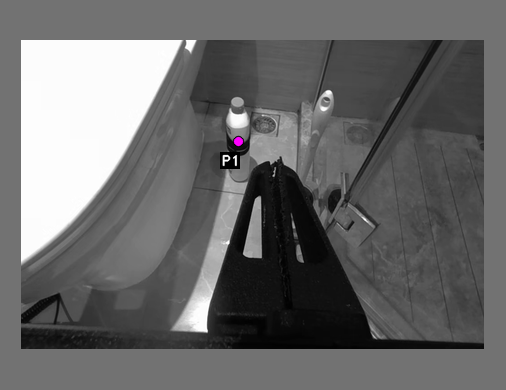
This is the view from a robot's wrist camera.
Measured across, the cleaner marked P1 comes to 6.1 centimetres.
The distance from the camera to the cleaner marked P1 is 74.7 centimetres.
